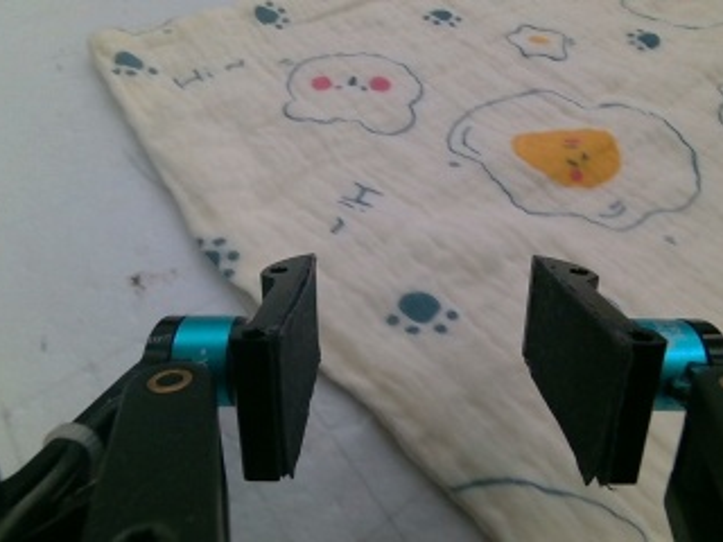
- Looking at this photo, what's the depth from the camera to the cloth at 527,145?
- 18.1 centimetres.
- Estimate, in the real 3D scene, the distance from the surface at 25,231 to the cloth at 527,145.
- 16.8 centimetres.
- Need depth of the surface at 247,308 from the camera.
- 13.5 centimetres.
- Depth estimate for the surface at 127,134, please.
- 17.2 centimetres.
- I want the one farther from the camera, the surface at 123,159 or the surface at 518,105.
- The surface at 518,105.
